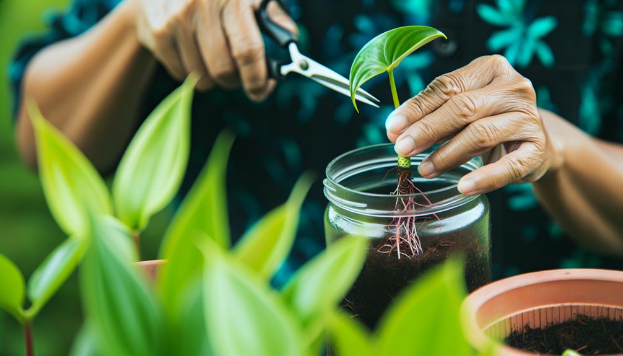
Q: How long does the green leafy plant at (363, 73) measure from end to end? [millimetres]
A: 129mm
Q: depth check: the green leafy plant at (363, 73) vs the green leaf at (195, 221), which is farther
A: The green leafy plant
